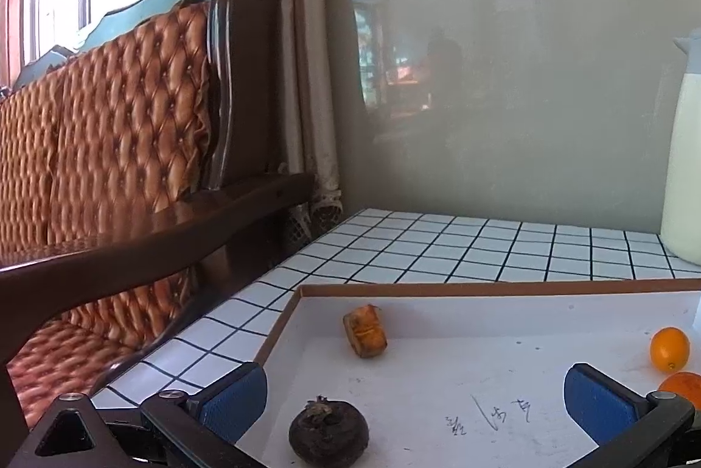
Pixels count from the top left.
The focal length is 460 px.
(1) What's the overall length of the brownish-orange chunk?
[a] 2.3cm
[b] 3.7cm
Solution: b
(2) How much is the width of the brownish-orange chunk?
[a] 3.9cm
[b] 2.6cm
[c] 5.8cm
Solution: b
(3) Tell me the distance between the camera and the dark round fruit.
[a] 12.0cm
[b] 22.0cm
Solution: b
